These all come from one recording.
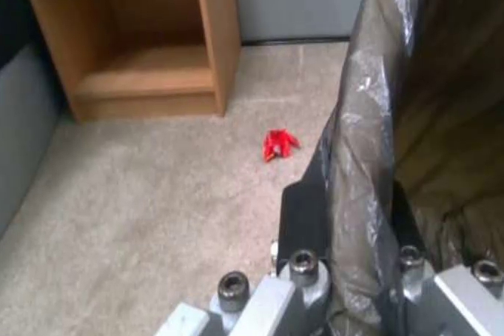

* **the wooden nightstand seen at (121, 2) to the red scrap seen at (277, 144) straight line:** 69cm
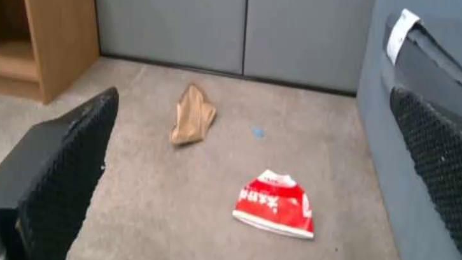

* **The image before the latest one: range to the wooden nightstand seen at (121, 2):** 115cm
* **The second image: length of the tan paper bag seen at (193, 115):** 17cm
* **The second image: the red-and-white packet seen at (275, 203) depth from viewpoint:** 68cm
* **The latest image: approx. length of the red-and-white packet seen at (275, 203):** 16cm
